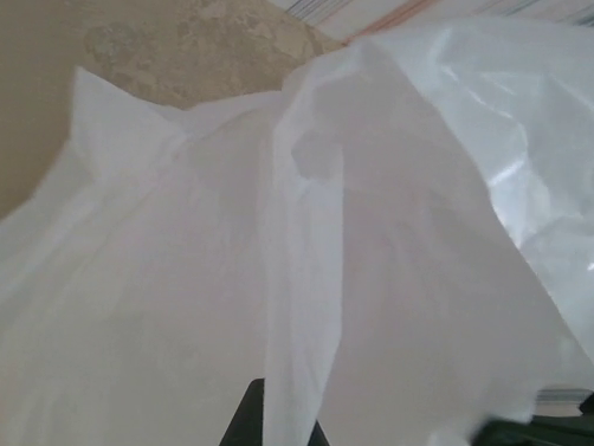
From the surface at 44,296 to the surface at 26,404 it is 6.6 centimeters.
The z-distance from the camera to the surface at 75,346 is 29.4 centimeters.
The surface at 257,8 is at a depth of 54.5 centimeters.
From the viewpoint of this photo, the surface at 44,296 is 28.6 centimeters away.
